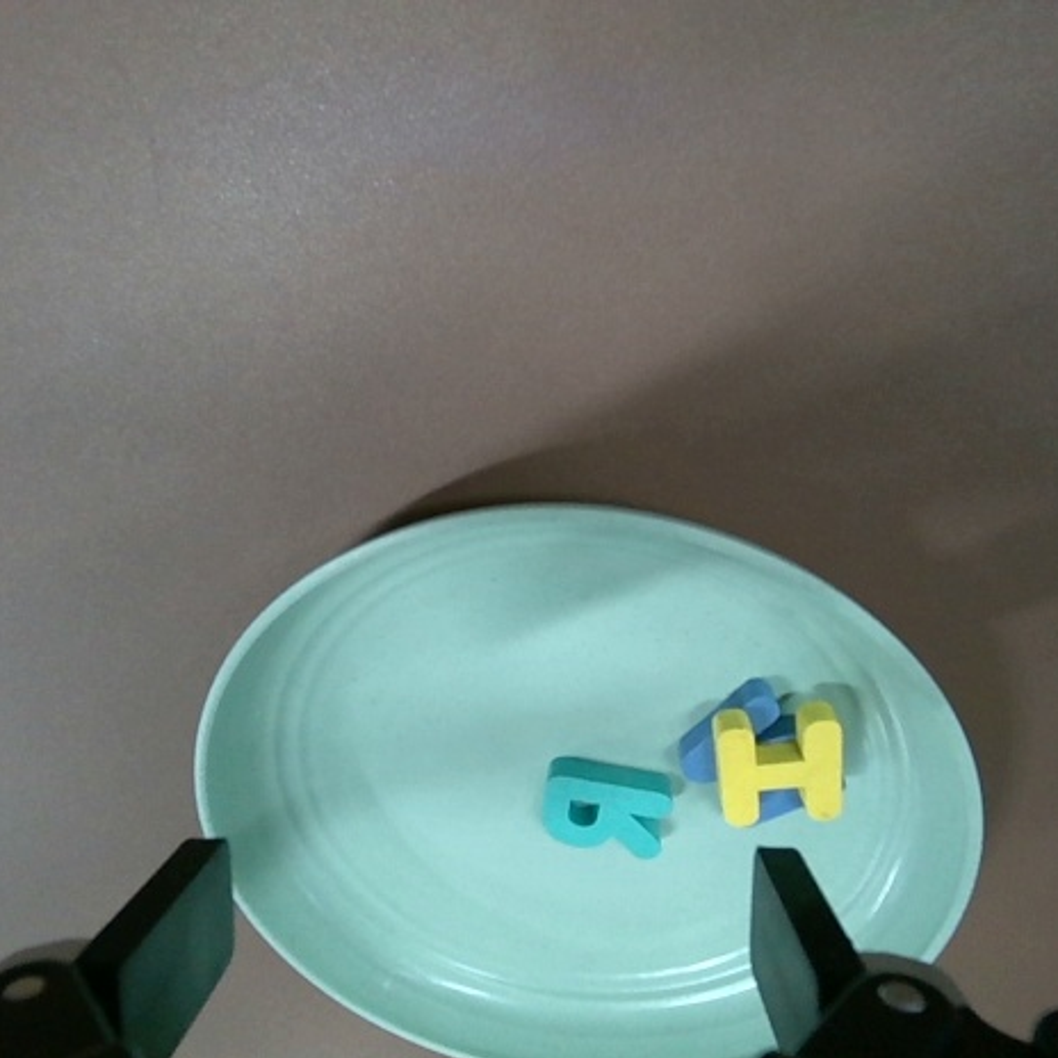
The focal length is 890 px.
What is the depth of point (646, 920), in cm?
26.9
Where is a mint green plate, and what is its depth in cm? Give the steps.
Position in the image: (388, 717)
Opposite edges: (199, 794), (979, 794)
Apparent size = 979 - 199 = 780 px
True size ≈ 19.2 cm
Distance = focal length × true size / apparent size = 890 × 19.2 / 780 = 21.9 cm
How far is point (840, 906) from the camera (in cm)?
24.9
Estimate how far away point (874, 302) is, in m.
0.179
